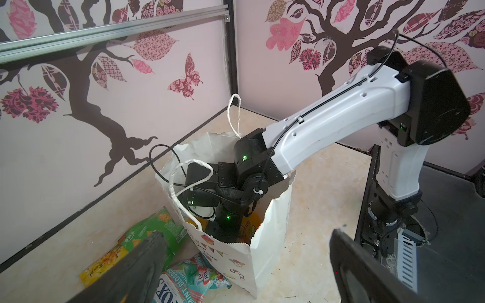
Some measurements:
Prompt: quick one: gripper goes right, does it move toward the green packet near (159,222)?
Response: No

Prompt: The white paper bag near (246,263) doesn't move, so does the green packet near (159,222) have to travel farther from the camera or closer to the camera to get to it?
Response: Closer

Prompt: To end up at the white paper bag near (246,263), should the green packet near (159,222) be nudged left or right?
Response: Right

